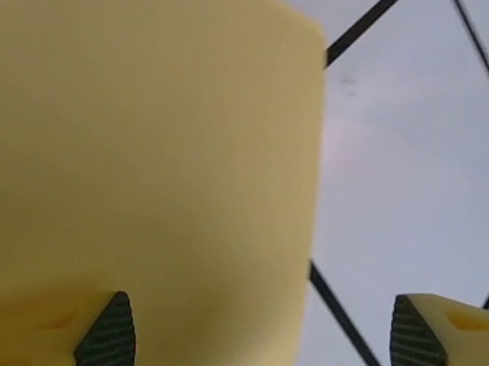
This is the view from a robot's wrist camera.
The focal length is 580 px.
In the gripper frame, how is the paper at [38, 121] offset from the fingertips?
4.2 centimetres to the left, 2.2 centimetres up and 2.7 centimetres forward

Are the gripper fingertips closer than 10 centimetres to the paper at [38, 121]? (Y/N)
Y

